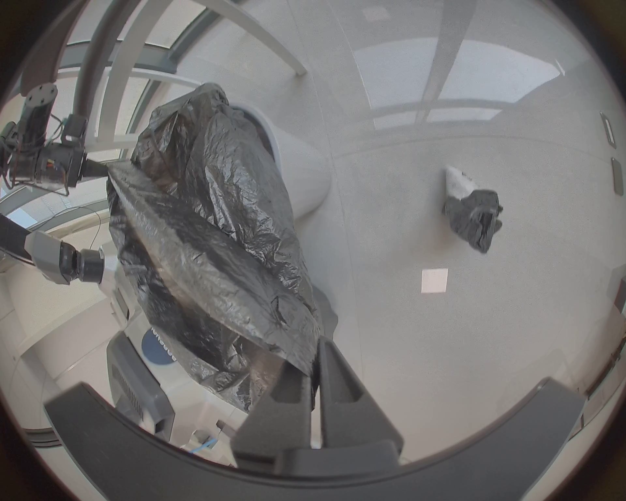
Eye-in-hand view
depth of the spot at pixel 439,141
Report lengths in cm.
26.0 cm.
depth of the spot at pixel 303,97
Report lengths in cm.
33.5 cm.
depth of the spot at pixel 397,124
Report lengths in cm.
28.4 cm.
